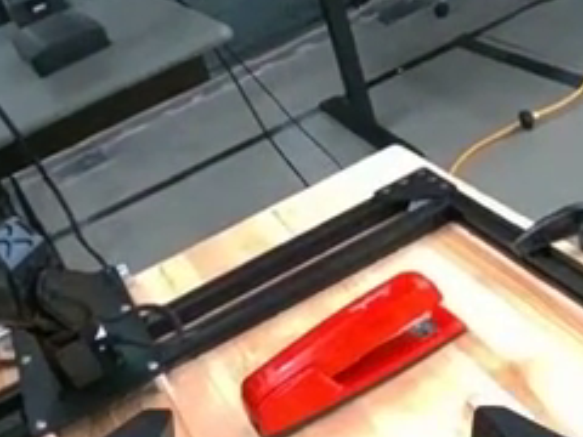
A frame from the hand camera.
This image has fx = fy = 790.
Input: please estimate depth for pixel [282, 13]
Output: approx. 3.7 metres
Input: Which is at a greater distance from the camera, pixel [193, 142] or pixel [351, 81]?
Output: pixel [193, 142]
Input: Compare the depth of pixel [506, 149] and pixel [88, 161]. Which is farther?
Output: pixel [88, 161]
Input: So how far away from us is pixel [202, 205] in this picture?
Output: approx. 2.8 metres
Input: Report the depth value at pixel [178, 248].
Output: approx. 2.6 metres
